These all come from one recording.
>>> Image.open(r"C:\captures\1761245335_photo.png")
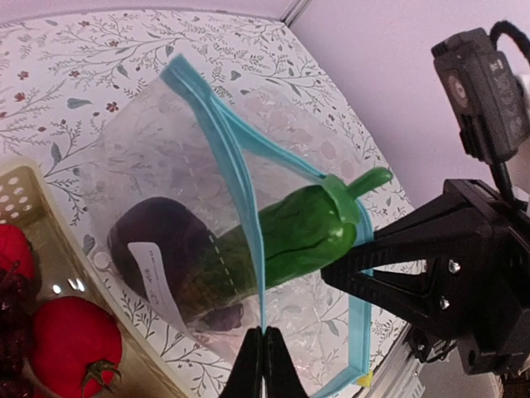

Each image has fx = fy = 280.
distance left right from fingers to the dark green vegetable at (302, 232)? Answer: right: 1.4 cm
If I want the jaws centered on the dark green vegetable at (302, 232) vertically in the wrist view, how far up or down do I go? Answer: up: 3.0 cm
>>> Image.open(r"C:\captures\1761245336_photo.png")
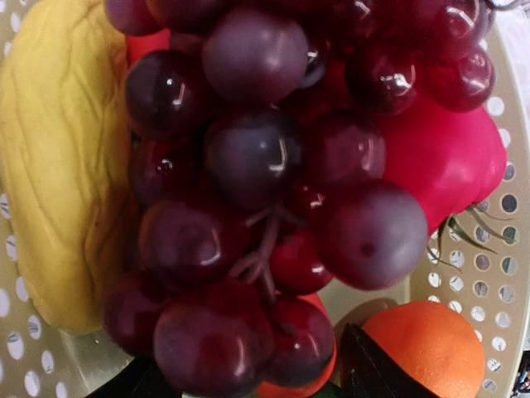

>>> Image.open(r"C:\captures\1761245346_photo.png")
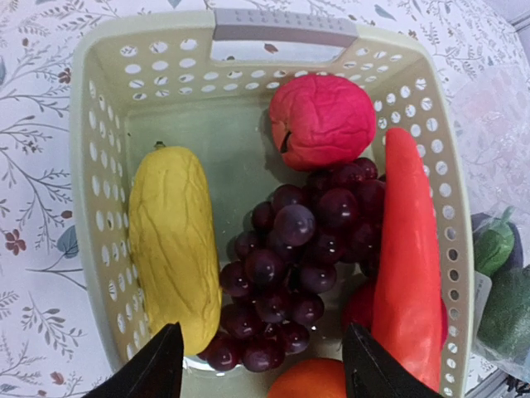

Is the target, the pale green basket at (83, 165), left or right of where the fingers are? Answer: left
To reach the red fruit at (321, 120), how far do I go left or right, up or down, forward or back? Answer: right: 3.1 cm / up: 6.1 cm / forward: 8.7 cm
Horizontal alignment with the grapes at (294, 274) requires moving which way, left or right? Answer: right
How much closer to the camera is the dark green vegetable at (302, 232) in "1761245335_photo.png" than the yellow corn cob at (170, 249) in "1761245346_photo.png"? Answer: 2.7 cm
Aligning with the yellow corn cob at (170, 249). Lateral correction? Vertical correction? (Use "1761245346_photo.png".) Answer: left: 4.5 cm / up: 0.7 cm
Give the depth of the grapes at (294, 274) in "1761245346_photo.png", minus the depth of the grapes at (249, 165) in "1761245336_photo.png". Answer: 10.1 cm
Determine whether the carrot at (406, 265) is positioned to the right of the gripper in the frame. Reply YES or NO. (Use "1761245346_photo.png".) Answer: YES
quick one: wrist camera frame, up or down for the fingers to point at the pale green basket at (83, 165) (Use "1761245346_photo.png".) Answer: up
